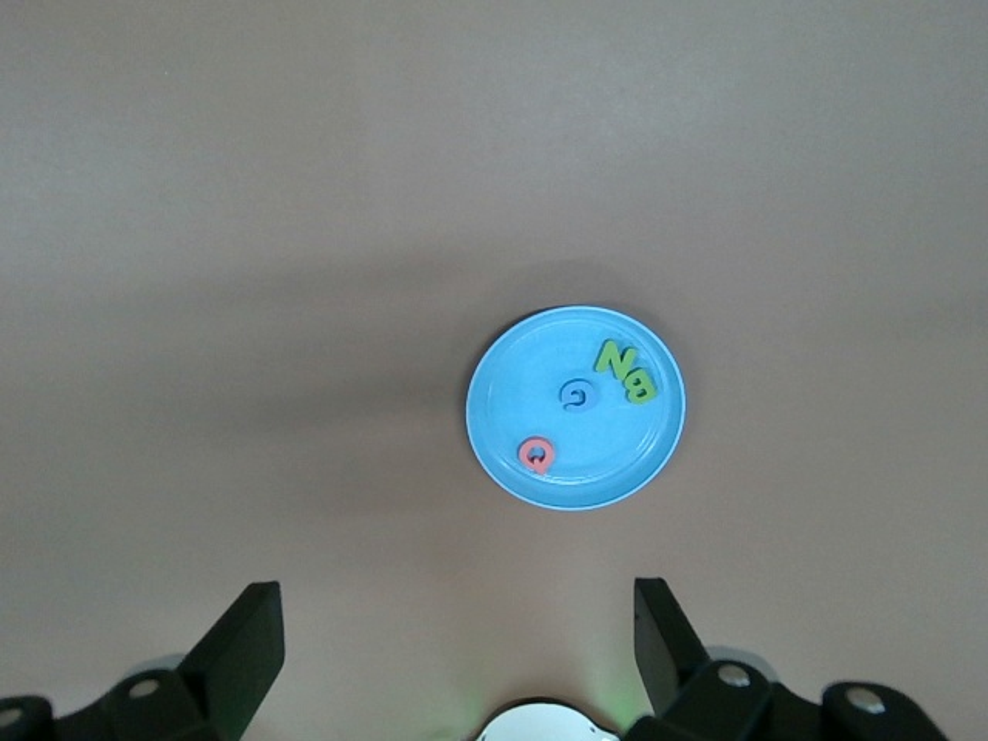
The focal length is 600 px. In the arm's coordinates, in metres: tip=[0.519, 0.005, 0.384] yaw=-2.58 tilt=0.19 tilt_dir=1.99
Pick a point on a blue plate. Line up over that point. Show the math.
Blue plate: at (578, 394)
Going straight down, the gripper lands at: (491, 310)
Error right in the picture: about 0.078 m
Error up in the picture: about -0.079 m
Picture right, in the arm's axes = (cos(yaw), sin(yaw)) = (cos(-2.58), sin(-2.58)) = (-0.846, -0.533)
Picture up, in the arm's axes = (-sin(yaw), cos(yaw)) = (0.533, -0.846)
Move = error right * picture right + error up * picture up = 0.078 * (-0.846, -0.533) + (-0.079) * (0.533, -0.846) = (-0.108, 0.025) m
Target = tip + move = (0.519, 0.005) + (-0.108, 0.025) = (0.411, 0.030) m
Distance to move = sqrt((-0.108)^2 + 0.025^2) = 0.111 m
Already lined up (within 0.02 m)? 0.111 >= 0.02, so no
